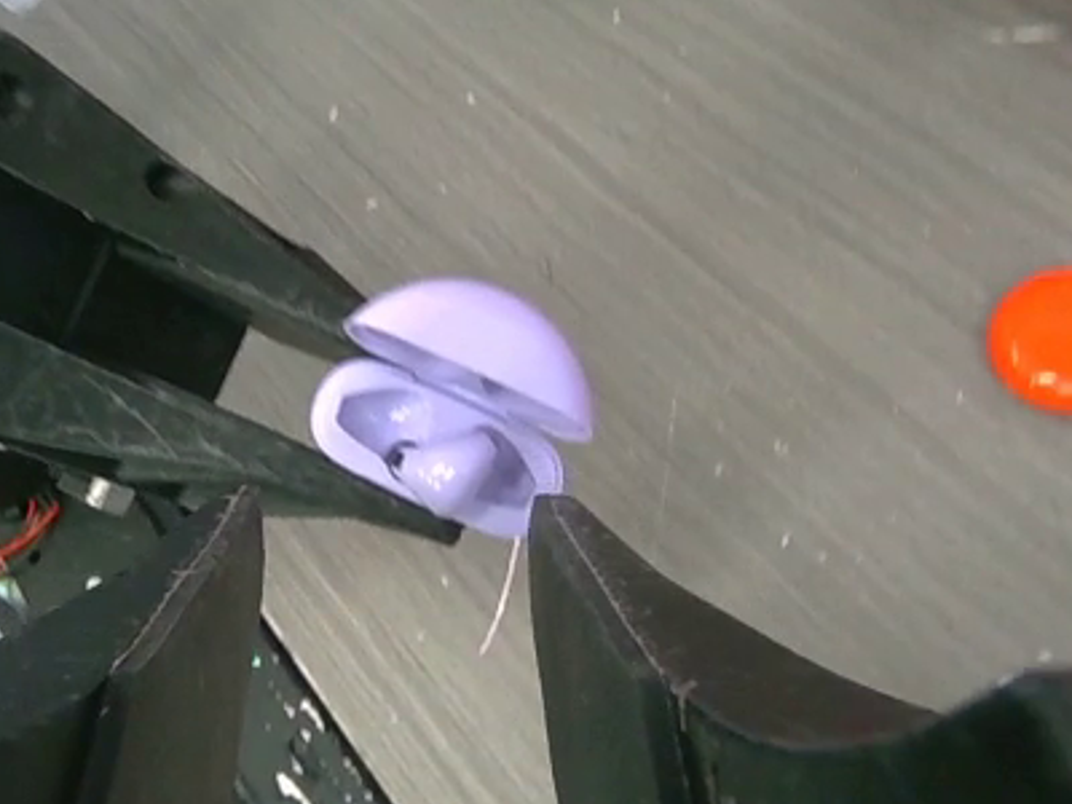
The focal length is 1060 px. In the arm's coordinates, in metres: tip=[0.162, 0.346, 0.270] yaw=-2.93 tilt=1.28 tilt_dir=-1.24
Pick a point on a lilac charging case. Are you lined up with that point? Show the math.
Lilac charging case: pixel (451, 419)
Where the gripper would land if lowered vertically: (663, 691)
Offset right in the image ≈ -0.003 m
Offset up in the image ≈ 0.026 m
Image right, in the arm's axes = (cos(yaw), sin(yaw)) = (cos(-2.93), sin(-2.93)) = (-0.978, -0.210)
Image up, in the arm's axes = (-sin(yaw), cos(yaw)) = (0.210, -0.978)
Move = offset right · image right + offset up · image up = -0.003 · (-0.978, -0.210) + 0.026 · (0.210, -0.978) = (0.008, -0.025) m
New position = tip + move = (0.162, 0.346) + (0.008, -0.025) = (0.170, 0.321) m
Length of the move = √(0.008² + (-0.025)²) = 0.026 m
Lined up (within 0.02 m)? 0.026 ≥ 0.02, so no
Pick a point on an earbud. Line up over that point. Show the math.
Earbud: pixel (443, 473)
Where the gripper would land if lowered vertically: (663, 691)
Offset right in the image ≈ -0.004 m
Offset up in the image ≈ 0.016 m
Image right, in the arm's axes = (cos(yaw), sin(yaw)) = (cos(-2.93), sin(-2.93)) = (-0.978, -0.210)
Image up, in the arm's axes = (-sin(yaw), cos(yaw)) = (0.210, -0.978)
Move = offset right · image right + offset up · image up = -0.004 · (-0.978, -0.210) + 0.016 · (0.210, -0.978) = (0.007, -0.015) m
New position = tip + move = (0.162, 0.346) + (0.007, -0.015) = (0.169, 0.331) m
Length of the move = √(0.007² + (-0.015)²) = 0.017 m
Lined up before moving (within 0.02 m)? 0.017 < 0.02, so yes
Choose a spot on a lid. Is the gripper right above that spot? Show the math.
Lid: pixel (467, 336)
Where the gripper would land if lowered vertically: (663, 691)
Offset right in the image ≈ 0.006 m, after correcting for the viewing angle (in raw pixels, the point is left of the landing spot)
Offset up in the image ≈ 0.036 m
Image right, in the arm's axes = (cos(yaw), sin(yaw)) = (cos(-2.93), sin(-2.93)) = (-0.978, -0.210)
Image up, in the arm's axes = (-sin(yaw), cos(yaw)) = (0.210, -0.978)
Move = offset right · image right + offset up · image up = 0.006 · (-0.978, -0.210) + 0.036 · (0.210, -0.978) = (0.002, -0.036) m
New position = tip + move = (0.162, 0.346) + (0.002, -0.036) = (0.164, 0.310) m
Length of the move = √(0.002² + (-0.036)²) = 0.036 m
Lined up (within 0.02 m)? 0.036 ≥ 0.02, so no
